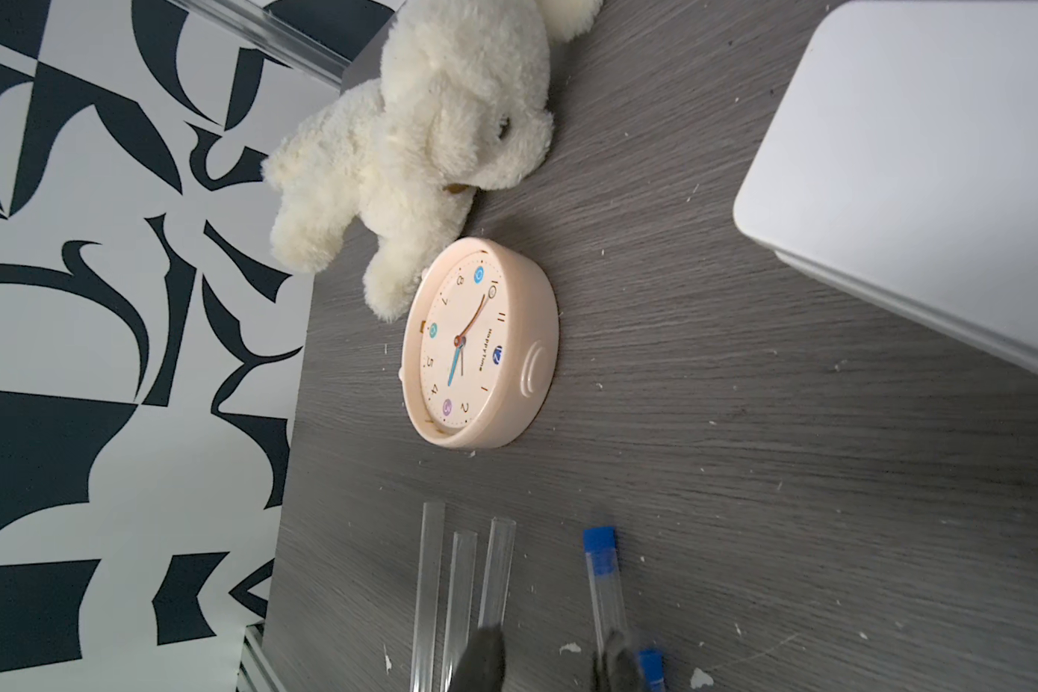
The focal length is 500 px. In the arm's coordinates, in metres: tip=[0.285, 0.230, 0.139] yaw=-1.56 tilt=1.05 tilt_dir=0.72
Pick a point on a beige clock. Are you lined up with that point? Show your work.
Beige clock: at (483, 326)
Spot straight below the gripper: (839, 587)
Error right in the image ~ -0.165 m
Error up in the image ~ 0.120 m
Image right, in the arm's axes = (cos(yaw), sin(yaw)) = (cos(-1.56), sin(-1.56)) = (0.011, -1.000)
Image up, in the arm's axes = (-sin(yaw), cos(yaw)) = (1.000, 0.011)
Move = error right * image right + error up * image up = -0.165 * (0.011, -1.000) + 0.120 * (1.000, 0.011) = (0.118, 0.166) m
Goal = tip + move = (0.285, 0.230) + (0.118, 0.166) = (0.403, 0.396) m
Length of the move = sqrt(0.118**2 + 0.166**2) = 0.204 m
Lined up (within 0.02 m)? 0.204 >= 0.02, so no
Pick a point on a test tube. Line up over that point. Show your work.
Test tube: at (608, 607)
Spot straight below the gripper: (839, 587)
Error right in the image ~ -0.100 m
Error up in the image ~ -0.018 m
Image right, in the arm's axes = (cos(yaw), sin(yaw)) = (cos(-1.56), sin(-1.56)) = (0.011, -1.000)
Image up, in the arm's axes = (-sin(yaw), cos(yaw)) = (1.000, 0.011)
Move = error right * image right + error up * image up = -0.100 * (0.011, -1.000) + (-0.018) * (1.000, 0.011) = (-0.019, 0.100) m
Goal = tip + move = (0.285, 0.230) + (-0.019, 0.100) = (0.266, 0.330) m
Length of the move = sqrt((-0.019)**2 + 0.100**2) = 0.102 m
Lined up before the move (within 0.02 m)? 0.102 >= 0.02, so no
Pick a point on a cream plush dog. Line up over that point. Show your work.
Cream plush dog: at (438, 130)
Spot straight below the gripper: (839, 587)
Error right in the image ~ -0.138 m
Error up in the image ~ 0.203 m
Image right, in the arm's axes = (cos(yaw), sin(yaw)) = (cos(-1.56), sin(-1.56)) = (0.011, -1.000)
Image up, in the arm's axes = (-sin(yaw), cos(yaw)) = (1.000, 0.011)
Move = error right * image right + error up * image up = -0.138 * (0.011, -1.000) + 0.203 * (1.000, 0.011) = (0.201, 0.140) m
Goal = tip + move = (0.285, 0.230) + (0.201, 0.140) = (0.486, 0.370) m
Length of the move = sqrt(0.201**2 + 0.140**2) = 0.245 m
Lined up before the move (within 0.02 m)? 0.245 >= 0.02, so no
